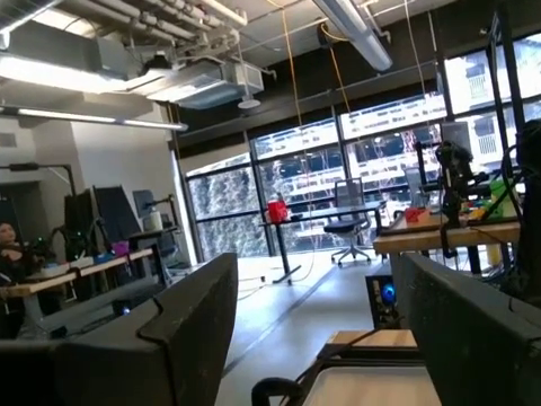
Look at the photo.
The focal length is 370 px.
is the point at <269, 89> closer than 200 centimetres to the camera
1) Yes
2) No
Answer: 2) No
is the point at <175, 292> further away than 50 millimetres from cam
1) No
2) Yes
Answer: 2) Yes
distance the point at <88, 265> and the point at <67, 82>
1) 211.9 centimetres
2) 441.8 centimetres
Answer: 1) 211.9 centimetres
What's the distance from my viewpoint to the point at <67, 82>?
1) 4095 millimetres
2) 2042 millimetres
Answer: 1) 4095 millimetres
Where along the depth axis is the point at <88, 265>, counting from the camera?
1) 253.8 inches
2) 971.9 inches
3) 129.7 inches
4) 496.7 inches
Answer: 3) 129.7 inches
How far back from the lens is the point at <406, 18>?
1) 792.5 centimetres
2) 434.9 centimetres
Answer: 2) 434.9 centimetres
